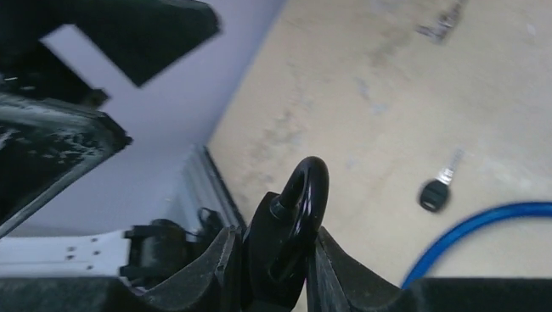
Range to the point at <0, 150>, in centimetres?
About 12.8cm.
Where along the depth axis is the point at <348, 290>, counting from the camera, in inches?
About 3.2in.
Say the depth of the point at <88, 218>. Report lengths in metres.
About 0.779m.
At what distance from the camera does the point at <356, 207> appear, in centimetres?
About 40.7cm.
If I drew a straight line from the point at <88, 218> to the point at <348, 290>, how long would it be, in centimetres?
About 81.6cm.
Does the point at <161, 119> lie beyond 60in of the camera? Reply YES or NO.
NO.
